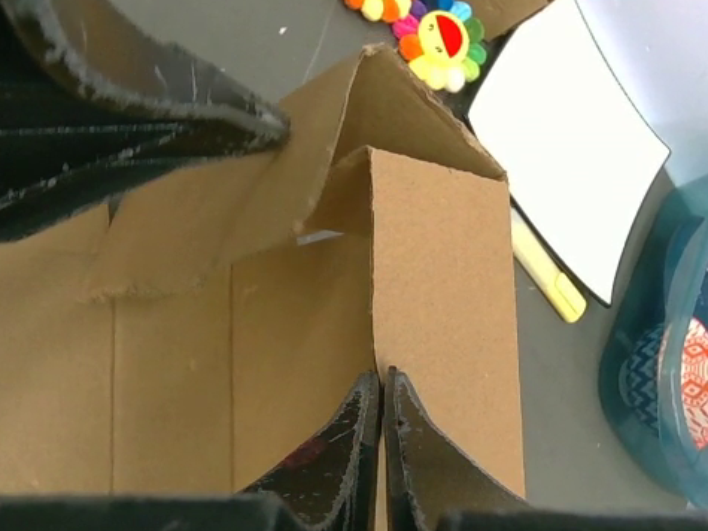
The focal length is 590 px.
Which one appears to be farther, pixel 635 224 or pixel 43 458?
pixel 635 224

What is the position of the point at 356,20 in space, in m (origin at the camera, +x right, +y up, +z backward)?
(0.003, 0.162, -0.399)

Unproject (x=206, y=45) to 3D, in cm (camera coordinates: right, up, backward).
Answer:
(-8.0, 12.0, -33.5)

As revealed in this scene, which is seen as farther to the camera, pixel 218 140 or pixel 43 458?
pixel 43 458

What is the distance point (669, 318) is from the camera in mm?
463

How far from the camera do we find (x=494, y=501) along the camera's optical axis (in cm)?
7.2

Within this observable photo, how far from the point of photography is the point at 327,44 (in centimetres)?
38.2

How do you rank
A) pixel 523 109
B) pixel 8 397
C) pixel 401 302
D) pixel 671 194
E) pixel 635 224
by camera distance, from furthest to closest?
pixel 671 194 > pixel 635 224 > pixel 523 109 > pixel 8 397 > pixel 401 302

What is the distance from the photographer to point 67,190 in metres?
0.133

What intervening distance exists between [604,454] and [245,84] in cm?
41.8

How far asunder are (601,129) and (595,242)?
11.1cm

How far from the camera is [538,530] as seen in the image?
3.1 centimetres

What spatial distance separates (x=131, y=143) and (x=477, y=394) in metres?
0.111

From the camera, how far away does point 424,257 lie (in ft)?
0.532

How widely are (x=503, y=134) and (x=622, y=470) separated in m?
0.320

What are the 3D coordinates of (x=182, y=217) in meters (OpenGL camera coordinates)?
(-0.062, 0.017, -0.218)

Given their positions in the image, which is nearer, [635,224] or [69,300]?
[69,300]

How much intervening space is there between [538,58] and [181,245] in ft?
1.271

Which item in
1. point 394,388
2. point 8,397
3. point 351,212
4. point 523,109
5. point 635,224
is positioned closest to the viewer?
point 394,388

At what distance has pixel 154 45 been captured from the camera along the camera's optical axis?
0.358ft

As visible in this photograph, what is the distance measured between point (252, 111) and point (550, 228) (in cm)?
36.9

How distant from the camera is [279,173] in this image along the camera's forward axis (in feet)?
0.545

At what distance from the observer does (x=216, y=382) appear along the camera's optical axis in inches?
11.99
